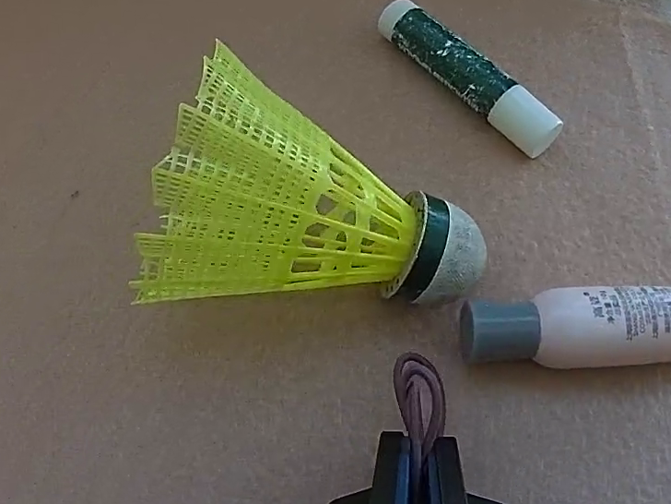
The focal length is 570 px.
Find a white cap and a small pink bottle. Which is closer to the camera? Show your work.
White cap: pixel (518, 114), depth ≈ 16.3 cm
Small pink bottle: pixel (570, 326), depth ≈ 13.2 cm
Comparison: 13.2 < 16.3
Closer: small pink bottle
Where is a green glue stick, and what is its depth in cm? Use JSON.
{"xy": [447, 55], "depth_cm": 16.7}
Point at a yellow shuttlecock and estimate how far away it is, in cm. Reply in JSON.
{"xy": [267, 206], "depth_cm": 10.5}
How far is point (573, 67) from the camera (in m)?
0.19
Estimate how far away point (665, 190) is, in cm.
17.8
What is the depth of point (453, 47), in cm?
16.7
